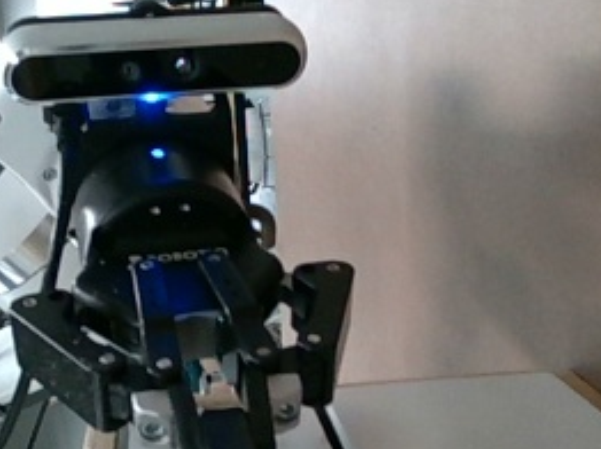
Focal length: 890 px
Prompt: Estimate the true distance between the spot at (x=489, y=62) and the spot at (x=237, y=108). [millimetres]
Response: 163 mm

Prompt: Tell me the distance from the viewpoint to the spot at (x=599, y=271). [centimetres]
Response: 36.8 cm

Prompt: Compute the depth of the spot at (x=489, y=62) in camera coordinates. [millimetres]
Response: 472 mm

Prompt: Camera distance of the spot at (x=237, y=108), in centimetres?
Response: 36.9 cm

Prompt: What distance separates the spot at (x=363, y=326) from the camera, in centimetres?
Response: 80.9 cm

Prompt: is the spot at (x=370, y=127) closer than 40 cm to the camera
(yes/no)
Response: no

